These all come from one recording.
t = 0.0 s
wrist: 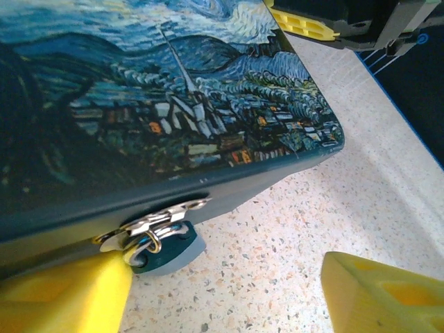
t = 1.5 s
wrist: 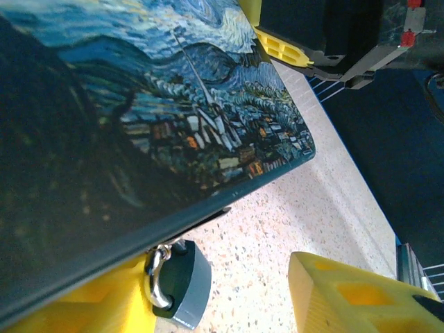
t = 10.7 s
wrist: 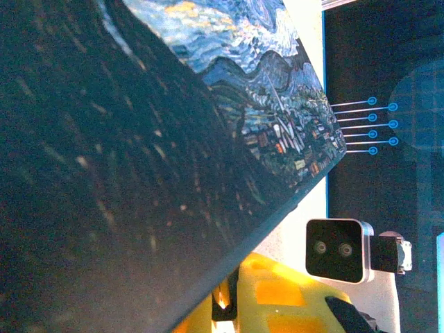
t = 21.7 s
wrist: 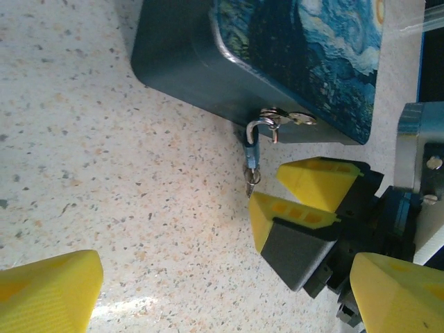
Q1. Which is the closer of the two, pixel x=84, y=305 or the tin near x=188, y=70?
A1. Pixel x=84, y=305.

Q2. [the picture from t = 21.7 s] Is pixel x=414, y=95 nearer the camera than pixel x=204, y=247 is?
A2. no

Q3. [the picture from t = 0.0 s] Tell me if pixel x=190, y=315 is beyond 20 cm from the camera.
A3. no

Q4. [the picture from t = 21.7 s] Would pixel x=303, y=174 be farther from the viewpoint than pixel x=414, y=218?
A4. yes

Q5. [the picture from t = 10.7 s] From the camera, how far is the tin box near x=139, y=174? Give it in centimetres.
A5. Maybe 4.7 cm.

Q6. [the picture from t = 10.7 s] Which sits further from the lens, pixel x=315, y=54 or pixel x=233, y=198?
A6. Pixel x=315, y=54 is the more distant one.

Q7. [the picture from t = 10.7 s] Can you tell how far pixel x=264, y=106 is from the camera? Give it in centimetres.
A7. Roughly 8.3 cm.

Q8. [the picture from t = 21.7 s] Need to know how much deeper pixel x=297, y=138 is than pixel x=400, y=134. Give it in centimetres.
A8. Estimated 9.4 cm.

